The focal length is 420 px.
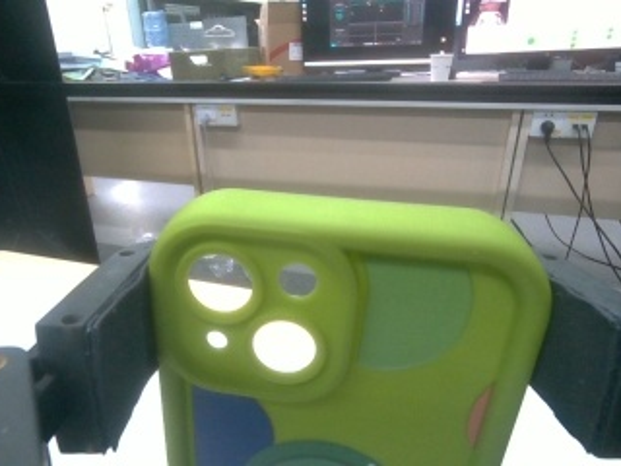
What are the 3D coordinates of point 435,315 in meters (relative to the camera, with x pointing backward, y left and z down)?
(-0.076, -0.022, 0.015)

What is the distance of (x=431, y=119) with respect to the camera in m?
1.44

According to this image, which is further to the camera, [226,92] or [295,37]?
[295,37]

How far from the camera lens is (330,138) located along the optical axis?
5.170ft

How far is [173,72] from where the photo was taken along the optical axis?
5.563 feet

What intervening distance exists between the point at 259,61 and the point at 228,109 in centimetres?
35.2

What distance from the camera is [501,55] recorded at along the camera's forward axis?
1.66 metres

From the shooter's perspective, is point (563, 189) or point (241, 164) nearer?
point (563, 189)

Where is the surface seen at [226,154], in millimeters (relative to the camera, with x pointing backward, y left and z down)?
(-1712, 346, -321)

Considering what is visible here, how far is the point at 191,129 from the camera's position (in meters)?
1.67

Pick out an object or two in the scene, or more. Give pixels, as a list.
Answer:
- green case (365,329)

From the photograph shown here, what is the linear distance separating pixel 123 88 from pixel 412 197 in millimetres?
1063

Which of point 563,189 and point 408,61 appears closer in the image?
point 563,189

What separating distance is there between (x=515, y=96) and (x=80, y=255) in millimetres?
1454

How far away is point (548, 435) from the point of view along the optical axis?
292 millimetres

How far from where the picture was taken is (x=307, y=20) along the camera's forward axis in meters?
1.72

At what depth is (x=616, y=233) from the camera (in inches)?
62.04

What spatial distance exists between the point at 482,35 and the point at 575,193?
2.300 feet
